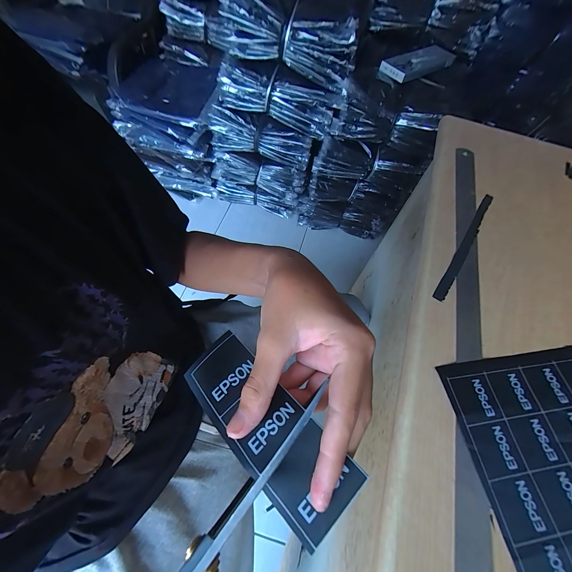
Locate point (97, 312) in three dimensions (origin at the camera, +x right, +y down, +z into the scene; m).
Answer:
(-0.152, 0.021, 0.213)

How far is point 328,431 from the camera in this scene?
0.442 ft

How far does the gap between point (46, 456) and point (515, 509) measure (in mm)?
376

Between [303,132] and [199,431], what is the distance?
3.172ft

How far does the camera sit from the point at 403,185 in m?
0.952

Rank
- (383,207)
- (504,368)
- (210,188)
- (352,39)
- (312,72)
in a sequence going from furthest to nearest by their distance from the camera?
1. (210,188)
2. (383,207)
3. (312,72)
4. (352,39)
5. (504,368)

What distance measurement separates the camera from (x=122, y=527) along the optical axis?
0.294 metres

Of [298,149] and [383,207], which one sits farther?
[383,207]

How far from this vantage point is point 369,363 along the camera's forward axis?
0.152 metres

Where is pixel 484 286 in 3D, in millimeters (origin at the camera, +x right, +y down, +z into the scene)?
(229, 1, 306)

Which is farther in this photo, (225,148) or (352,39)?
(225,148)

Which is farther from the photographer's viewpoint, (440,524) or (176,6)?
(176,6)

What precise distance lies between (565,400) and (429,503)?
17.2 cm

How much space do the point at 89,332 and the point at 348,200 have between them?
1.093 m

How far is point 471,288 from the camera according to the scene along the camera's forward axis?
0.303m

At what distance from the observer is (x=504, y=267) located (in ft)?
1.053

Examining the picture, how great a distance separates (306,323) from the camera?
6.41 inches

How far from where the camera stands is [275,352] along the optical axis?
161mm

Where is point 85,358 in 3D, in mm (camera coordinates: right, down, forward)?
(-165, 60, 219)

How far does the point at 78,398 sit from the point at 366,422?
241 millimetres

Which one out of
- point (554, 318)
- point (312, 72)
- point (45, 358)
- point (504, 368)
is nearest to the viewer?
point (45, 358)

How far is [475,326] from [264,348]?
24.6 centimetres

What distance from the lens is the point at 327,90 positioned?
2.742 ft
